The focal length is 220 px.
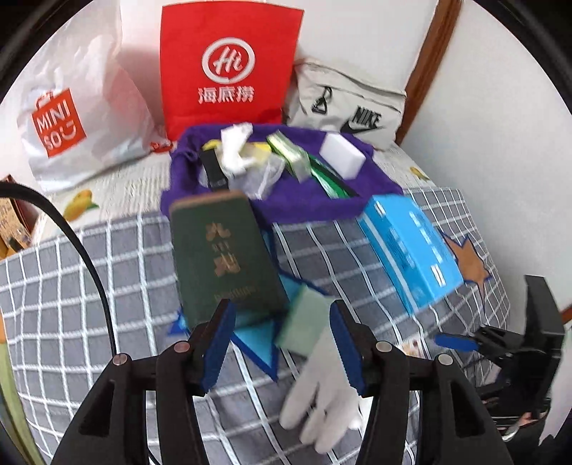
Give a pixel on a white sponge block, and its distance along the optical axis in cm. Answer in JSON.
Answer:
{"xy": [342, 155], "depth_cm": 34.6}

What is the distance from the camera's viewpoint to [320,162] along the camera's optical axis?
0.37m

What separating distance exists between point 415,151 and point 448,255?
1.955ft

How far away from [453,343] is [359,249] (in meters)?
0.18

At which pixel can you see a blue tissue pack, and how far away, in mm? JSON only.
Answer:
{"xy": [408, 247], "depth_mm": 230}

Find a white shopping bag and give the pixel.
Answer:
(75, 118)

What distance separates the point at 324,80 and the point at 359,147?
159 mm

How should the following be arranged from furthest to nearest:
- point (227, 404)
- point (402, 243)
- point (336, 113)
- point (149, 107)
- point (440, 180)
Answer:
point (440, 180)
point (336, 113)
point (149, 107)
point (402, 243)
point (227, 404)

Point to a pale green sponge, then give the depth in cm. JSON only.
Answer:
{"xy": [304, 318], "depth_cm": 20.6}

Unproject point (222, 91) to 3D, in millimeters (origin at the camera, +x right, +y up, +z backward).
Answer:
(-103, 269, -295)

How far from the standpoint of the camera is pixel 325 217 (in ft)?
0.95

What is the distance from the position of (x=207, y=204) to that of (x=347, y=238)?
188 mm

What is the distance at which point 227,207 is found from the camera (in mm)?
197

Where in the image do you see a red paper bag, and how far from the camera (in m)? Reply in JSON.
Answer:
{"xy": [229, 68], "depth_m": 0.261}

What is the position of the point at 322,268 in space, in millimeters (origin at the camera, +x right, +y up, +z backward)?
(47, -23, -254)

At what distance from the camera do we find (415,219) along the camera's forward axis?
25.5 cm

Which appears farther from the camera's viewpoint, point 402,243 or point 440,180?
point 440,180

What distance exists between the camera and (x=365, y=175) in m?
0.38

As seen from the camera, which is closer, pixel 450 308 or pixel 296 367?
pixel 296 367

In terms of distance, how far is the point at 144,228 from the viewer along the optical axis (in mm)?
220

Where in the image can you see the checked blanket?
(89, 286)

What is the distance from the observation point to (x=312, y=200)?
0.26 metres

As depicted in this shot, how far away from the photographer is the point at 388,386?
53mm
